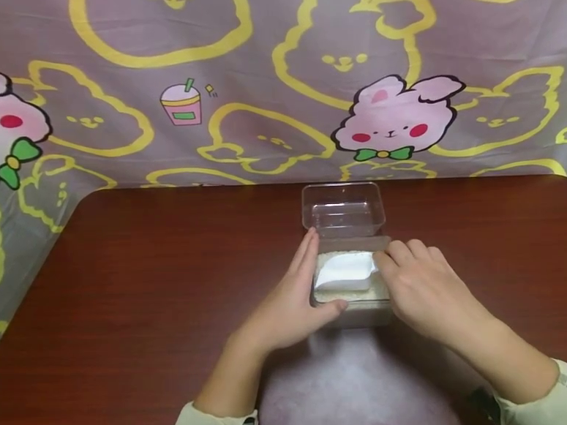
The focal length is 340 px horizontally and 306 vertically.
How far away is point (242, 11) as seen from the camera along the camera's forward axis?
366 millimetres

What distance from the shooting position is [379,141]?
1.762ft

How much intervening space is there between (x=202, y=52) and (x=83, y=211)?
1.524 feet

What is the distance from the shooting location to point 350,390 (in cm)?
46.3

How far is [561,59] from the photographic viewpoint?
1.277 feet

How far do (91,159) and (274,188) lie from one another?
1.105 feet

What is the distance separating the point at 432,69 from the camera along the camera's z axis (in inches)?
17.00

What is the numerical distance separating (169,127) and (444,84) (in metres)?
0.411

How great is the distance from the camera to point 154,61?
17.32 inches

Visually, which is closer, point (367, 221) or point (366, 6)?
point (366, 6)

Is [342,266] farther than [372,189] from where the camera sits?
No

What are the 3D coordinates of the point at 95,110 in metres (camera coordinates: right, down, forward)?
(-0.270, -0.164, 0.521)

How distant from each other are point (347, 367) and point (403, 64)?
0.461 metres

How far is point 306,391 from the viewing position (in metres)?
0.468

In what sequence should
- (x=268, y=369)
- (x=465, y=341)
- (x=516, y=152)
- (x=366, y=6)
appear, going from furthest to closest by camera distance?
1. (x=516, y=152)
2. (x=268, y=369)
3. (x=366, y=6)
4. (x=465, y=341)

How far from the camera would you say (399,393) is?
453mm

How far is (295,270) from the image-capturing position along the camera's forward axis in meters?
0.433

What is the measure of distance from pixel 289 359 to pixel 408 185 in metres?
0.430

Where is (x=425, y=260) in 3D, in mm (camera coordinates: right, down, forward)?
(157, 60, 371)

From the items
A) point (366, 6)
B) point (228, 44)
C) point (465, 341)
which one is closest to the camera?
point (465, 341)

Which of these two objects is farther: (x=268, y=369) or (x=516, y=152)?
(x=516, y=152)

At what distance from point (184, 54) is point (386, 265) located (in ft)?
1.239

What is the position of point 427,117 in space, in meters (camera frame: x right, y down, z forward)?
(0.220, -0.161, 0.500)
